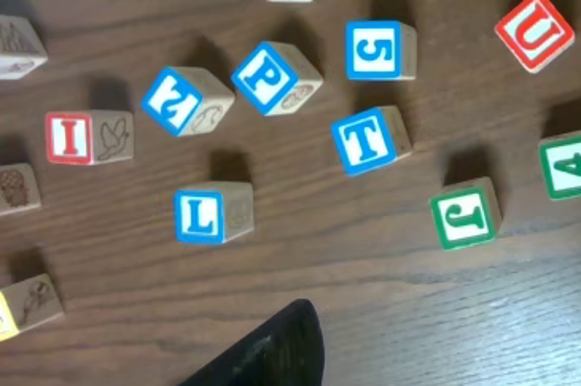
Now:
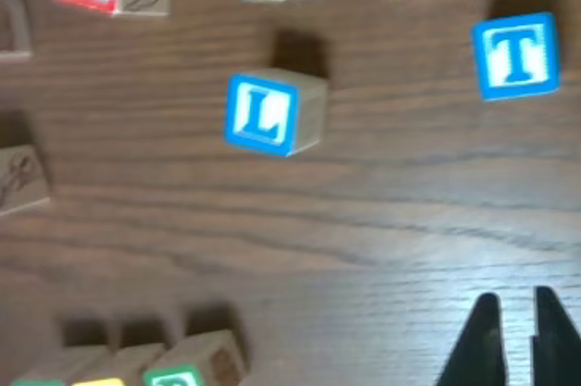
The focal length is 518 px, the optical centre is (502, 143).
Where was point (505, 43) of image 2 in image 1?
[354, 133]
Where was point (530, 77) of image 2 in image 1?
[376, 153]
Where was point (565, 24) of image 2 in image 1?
[409, 109]
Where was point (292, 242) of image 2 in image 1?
[245, 312]
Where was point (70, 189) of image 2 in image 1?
[77, 302]
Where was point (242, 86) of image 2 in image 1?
[183, 198]
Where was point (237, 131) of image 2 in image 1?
[184, 232]
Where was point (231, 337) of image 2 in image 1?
out of view
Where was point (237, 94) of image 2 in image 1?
[181, 205]
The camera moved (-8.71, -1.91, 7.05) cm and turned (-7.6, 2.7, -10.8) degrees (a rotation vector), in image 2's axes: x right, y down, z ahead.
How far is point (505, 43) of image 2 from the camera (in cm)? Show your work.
Same point in image 1: (354, 133)
Lens distortion: small
With the camera's turn undone = (354, 133) rotated by (7.6, -2.7, 10.8) degrees = (336, 32)
Shift in x = 336 - 505 = -169 px
Pixels from centre = 336 - 502 = -166 px
Depth = (focal length * move right - pixels from centre * move ahead) / shift = (518 * (-8.71) - (-166) * 7.05) / (-169) = (-4511.78 - (-1170.3)) / (-169) = -3341.48 / (-169) = 19.8 cm
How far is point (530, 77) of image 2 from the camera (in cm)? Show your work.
Same point in image 1: (376, 153)
Lens distortion: small
With the camera's turn undone = (376, 153) rotated by (7.6, -2.7, 10.8) degrees = (356, 57)
Shift in x = 356 - 530 = -174 px
Pixels from centre = 356 - 502 = -146 px
Depth = (focal length * move right - pixels from centre * move ahead) / shift = (518 * (-8.71) - (-146) * 7.05) / (-174) = (-4511.78 - (-1029.3)) / (-174) = -3482.48 / (-174) = 20.0 cm
